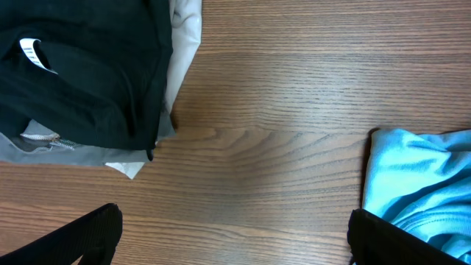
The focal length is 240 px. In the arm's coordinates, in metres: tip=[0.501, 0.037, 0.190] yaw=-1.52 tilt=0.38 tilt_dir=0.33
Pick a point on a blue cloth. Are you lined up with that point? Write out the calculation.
Blue cloth: at (417, 184)
Spot straight below the gripper: (253, 147)
Offset right in the picture ≈ 0.174 m
Offset up in the picture ≈ -0.031 m
Picture right, in the arm's axes = (cos(yaw), sin(yaw)) = (cos(-1.52), sin(-1.52)) = (0.051, -0.999)
Picture up, in the arm's axes = (-sin(yaw), cos(yaw)) = (0.999, 0.051)
Move = offset right × picture right + offset up × picture up = 0.174 × (0.051, -0.999) + (-0.031) × (0.999, 0.051) = (-0.022, -0.175) m
Target = tip + move = (0.501, 0.037) + (-0.022, -0.175) = (0.479, -0.138) m
Distance to move = √((-0.022)² + (-0.175)²) = 0.176 m
Lined up (within 0.02 m)? 0.176 ≥ 0.02, so no
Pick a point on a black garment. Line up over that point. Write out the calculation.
Black garment: at (105, 37)
Spot straight below the gripper: (253, 147)
Offset right in the picture ≈ -0.118 m
Offset up in the picture ≈ 0.101 m
Picture right, in the arm's axes = (cos(yaw), sin(yaw)) = (cos(-1.52), sin(-1.52)) = (0.051, -0.999)
Picture up, in the arm's axes = (-sin(yaw), cos(yaw)) = (0.999, 0.051)
Move = offset right × picture right + offset up × picture up = -0.118 × (0.051, -0.999) + 0.101 × (0.999, 0.051) = (0.095, 0.123) m
Target = tip + move = (0.501, 0.037) + (0.095, 0.123) = (0.596, 0.160) m
Distance to move = √(0.095² + 0.123²) = 0.155 m
Lined up to begin with (within 0.02 m)? 0.155 ≥ 0.02, so no
